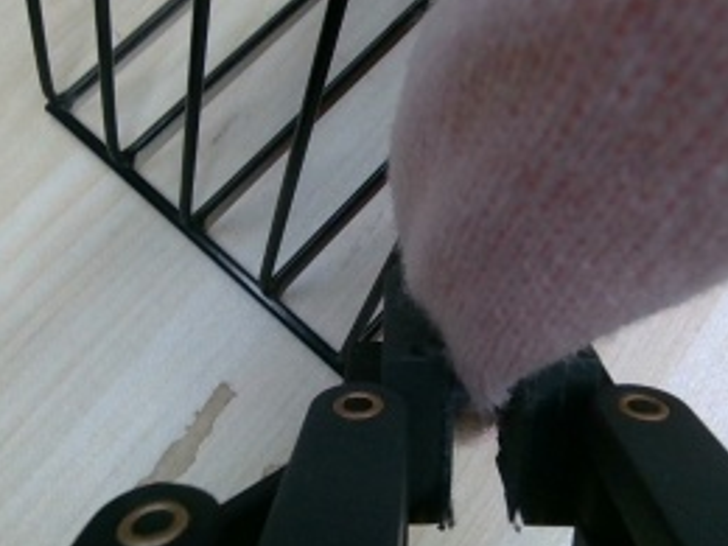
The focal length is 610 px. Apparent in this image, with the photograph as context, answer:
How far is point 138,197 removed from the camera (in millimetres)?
198

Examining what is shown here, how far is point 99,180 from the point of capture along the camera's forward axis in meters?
0.201

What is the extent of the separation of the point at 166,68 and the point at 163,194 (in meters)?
0.046

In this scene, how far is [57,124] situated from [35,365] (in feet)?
0.259

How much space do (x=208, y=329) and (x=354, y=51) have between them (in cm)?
10.5

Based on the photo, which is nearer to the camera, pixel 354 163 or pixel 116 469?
pixel 116 469

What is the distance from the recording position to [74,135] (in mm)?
205

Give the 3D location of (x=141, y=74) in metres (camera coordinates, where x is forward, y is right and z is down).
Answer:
(0.211, -0.075, -0.067)

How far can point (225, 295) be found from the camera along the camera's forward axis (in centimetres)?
18.8

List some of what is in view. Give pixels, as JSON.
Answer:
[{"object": "knit", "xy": [709, 116]}]

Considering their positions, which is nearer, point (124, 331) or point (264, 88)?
point (124, 331)

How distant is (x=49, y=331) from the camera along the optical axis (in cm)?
18.8

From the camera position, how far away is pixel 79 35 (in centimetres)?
21.6

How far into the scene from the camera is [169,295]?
0.189 meters

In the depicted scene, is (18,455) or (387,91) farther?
(387,91)

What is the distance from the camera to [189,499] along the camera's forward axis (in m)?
0.062

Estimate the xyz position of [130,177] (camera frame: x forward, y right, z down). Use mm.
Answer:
(198, -73, -30)

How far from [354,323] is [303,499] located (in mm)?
125
